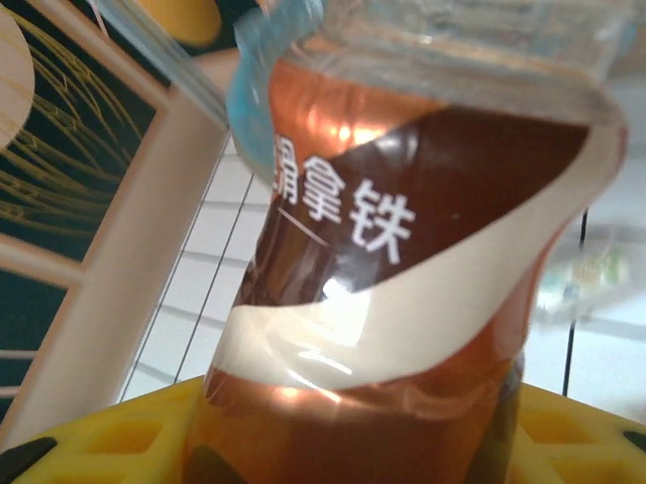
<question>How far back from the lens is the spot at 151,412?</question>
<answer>0.071 metres</answer>
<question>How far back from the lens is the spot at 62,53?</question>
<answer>0.594 metres</answer>
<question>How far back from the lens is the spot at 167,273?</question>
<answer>0.709 metres</answer>
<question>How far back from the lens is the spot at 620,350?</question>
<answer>0.371 metres</answer>
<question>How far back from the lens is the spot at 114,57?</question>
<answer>0.659 metres</answer>
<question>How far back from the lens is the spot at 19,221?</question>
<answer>0.572 metres</answer>
